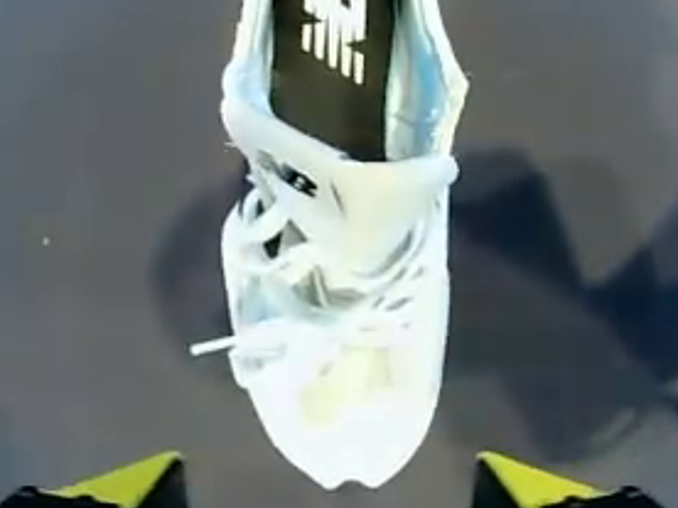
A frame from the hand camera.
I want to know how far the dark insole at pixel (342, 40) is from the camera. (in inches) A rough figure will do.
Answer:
9 inches
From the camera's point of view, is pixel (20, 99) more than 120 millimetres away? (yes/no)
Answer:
yes
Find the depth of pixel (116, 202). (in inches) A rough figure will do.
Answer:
11 inches
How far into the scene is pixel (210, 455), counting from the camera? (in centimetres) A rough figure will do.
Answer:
28 centimetres
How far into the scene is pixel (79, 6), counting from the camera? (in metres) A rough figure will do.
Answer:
0.27 metres
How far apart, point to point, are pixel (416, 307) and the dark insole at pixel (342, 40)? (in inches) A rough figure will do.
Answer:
5 inches
